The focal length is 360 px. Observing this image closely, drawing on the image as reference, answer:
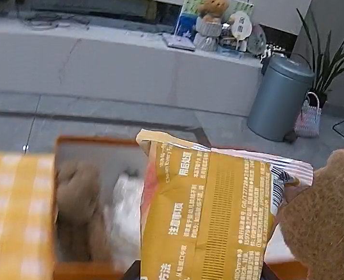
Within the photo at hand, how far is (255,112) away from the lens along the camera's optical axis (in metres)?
1.815

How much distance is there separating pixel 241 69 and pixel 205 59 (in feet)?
0.662

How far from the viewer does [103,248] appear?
0.361 meters

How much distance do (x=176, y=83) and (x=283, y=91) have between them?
527mm

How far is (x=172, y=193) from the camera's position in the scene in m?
0.140

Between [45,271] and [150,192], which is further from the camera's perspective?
[45,271]

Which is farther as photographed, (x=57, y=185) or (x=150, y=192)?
(x=57, y=185)

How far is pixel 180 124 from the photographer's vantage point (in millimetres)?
1717

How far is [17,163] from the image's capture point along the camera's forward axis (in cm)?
54.9

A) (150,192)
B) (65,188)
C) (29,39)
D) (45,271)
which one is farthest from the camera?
(29,39)

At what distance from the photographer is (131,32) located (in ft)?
5.911

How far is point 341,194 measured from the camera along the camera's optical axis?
165 mm

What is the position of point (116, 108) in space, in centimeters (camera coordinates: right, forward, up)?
(-26.7, 172.3, 15.3)

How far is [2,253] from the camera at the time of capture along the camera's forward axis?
0.394 metres

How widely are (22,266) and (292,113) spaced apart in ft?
5.200

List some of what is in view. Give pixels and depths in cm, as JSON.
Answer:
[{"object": "grey bin", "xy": [280, 97], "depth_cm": 169.8}, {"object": "soft yellow packet", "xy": [203, 246], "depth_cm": 12.5}, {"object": "brown plush toy", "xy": [78, 208], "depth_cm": 34.9}, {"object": "orange box", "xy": [85, 271], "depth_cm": 27.8}]

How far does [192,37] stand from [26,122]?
97.0cm

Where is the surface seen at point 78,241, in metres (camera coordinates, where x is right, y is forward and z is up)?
(-0.099, 0.358, -0.104)
